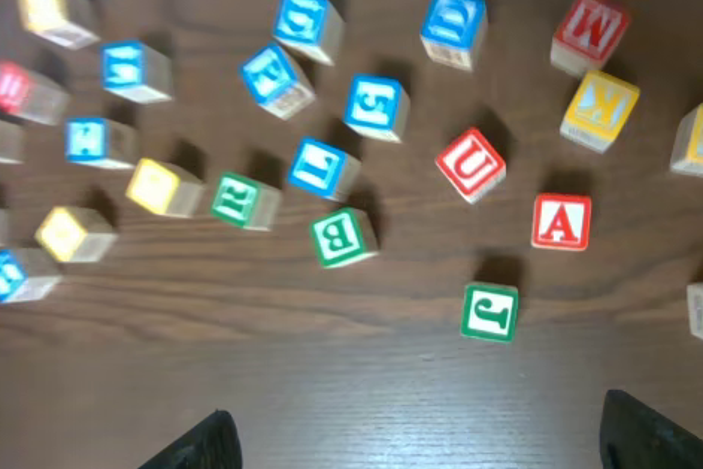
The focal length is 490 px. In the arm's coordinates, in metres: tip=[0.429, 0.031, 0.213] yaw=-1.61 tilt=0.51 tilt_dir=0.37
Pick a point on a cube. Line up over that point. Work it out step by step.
Cube: pixel (491, 302)
Spot straight below the gripper: (477, 336)
Offset right in the picture ≈ 0.008 m
Offset up in the picture ≈ 0.020 m
Picture right, in the arm's axes = (cos(yaw), sin(yaw)) = (cos(-1.61), sin(-1.61)) = (-0.039, -0.999)
Picture up, in the arm's axes = (-sin(yaw), cos(yaw)) = (0.999, -0.039)
Move = offset right × picture right + offset up × picture up = 0.008 × (-0.039, -0.999) + 0.020 × (0.999, -0.039) = (0.020, -0.009) m
Goal = tip + move = (0.429, 0.031) + (0.020, -0.009) = (0.449, 0.022) m
Length of the move = √(0.020² + (-0.009)²) = 0.022 m
Lined up to begin with (within 0.02 m)? 0.022 ≥ 0.02, so no
